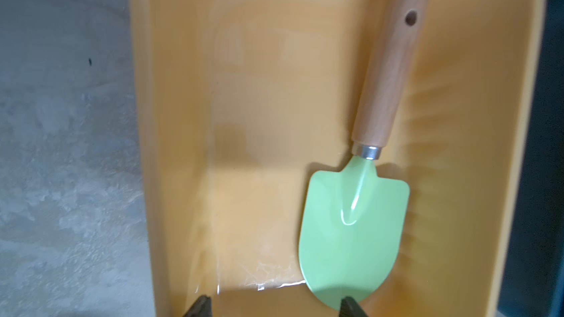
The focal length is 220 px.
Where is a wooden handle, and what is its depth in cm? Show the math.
Pixel: (392, 54)
Edge pixels: (370, 58), (408, 68)
Size in the image = √((408 - 370)² + (68 - 58)²) = 39 px
True size ≈ 2.2 cm
Depth = focal length · true size / size in the image = 220 · 2.2 / 39 = 12.4 cm
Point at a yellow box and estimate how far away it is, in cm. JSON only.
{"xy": [252, 57], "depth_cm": 12.8}
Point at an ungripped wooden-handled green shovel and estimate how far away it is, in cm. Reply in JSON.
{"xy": [356, 203], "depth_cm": 15.1}
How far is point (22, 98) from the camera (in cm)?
11.6
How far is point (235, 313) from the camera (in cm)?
15.1
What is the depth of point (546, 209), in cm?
13.3
